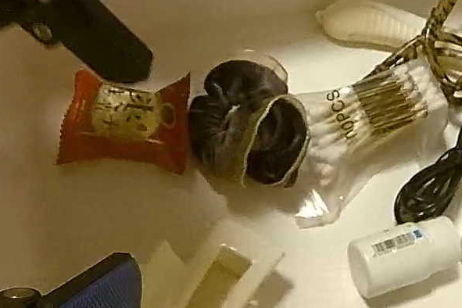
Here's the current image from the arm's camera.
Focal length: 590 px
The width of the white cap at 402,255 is 25 mm.
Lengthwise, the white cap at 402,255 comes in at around 51 mm.
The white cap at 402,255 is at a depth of 244 mm.
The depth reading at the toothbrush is 335 mm.
